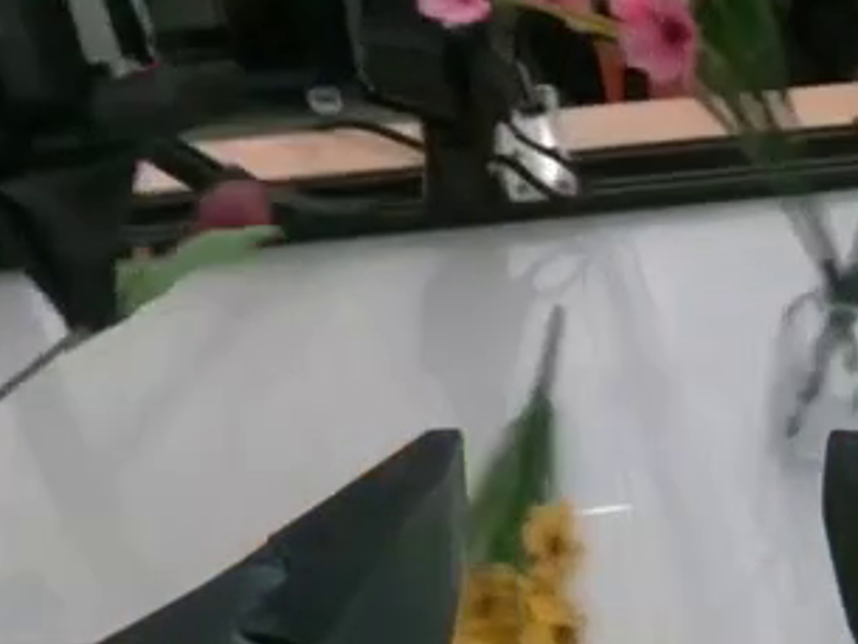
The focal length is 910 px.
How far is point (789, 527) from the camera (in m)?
0.449
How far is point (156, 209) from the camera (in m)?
0.688
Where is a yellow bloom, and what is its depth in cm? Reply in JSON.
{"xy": [549, 530], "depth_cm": 39.8}
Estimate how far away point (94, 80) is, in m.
0.332
